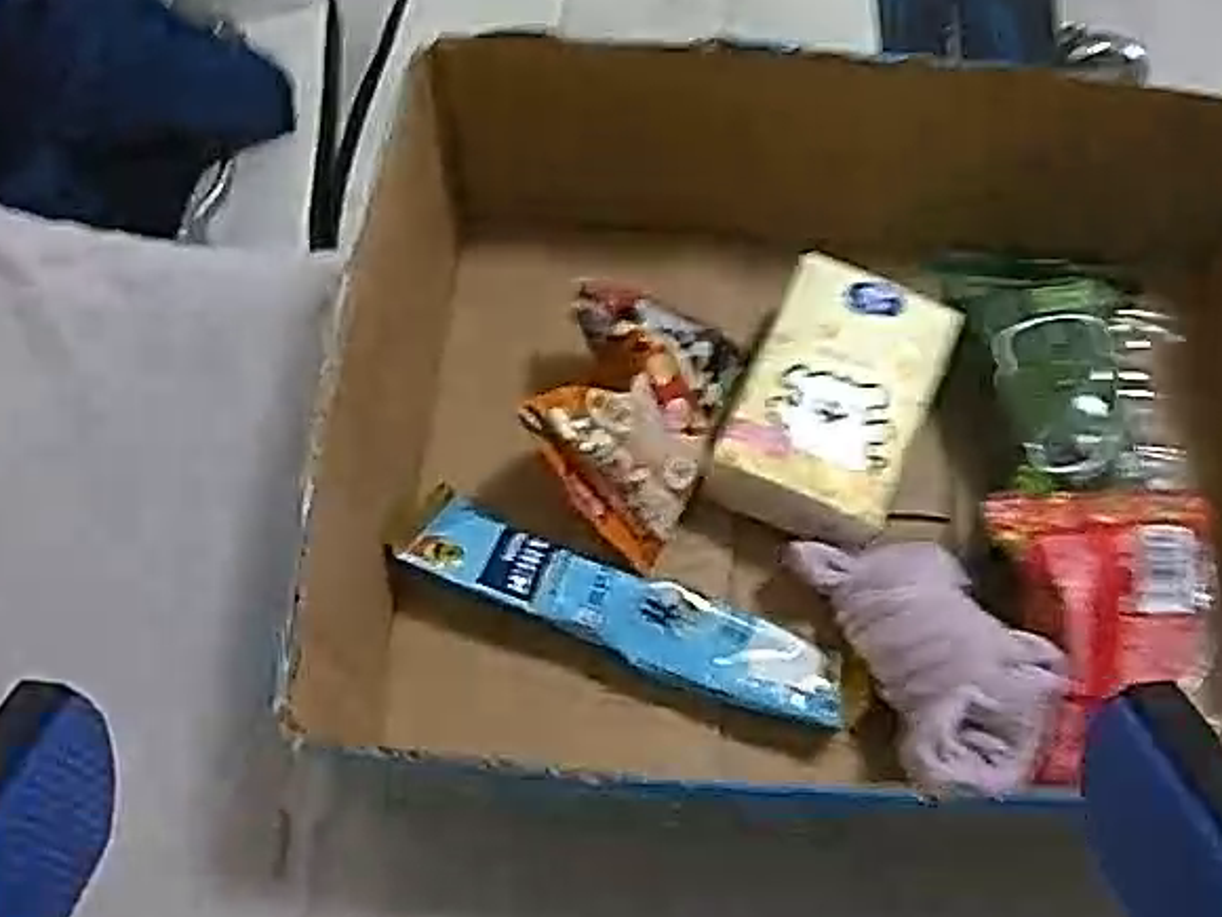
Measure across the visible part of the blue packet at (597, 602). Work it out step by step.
True size ≈ 16.0 cm
Edge pixels: (416, 526), (843, 706)
Size in pixels = √((843 - 416)² + (706 - 526)²) = 463 px
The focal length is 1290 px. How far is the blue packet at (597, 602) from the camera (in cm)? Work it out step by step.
Depth = focal length × true size / size in pixels = 1290 × 16.0 / 463 = 44.6 cm
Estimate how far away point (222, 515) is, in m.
0.481
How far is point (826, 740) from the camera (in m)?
0.429
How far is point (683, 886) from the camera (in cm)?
40.5
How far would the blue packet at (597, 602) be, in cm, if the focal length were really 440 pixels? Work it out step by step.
Depth = focal length × true size / size in pixels = 440 × 16.0 / 463 = 15.2 cm
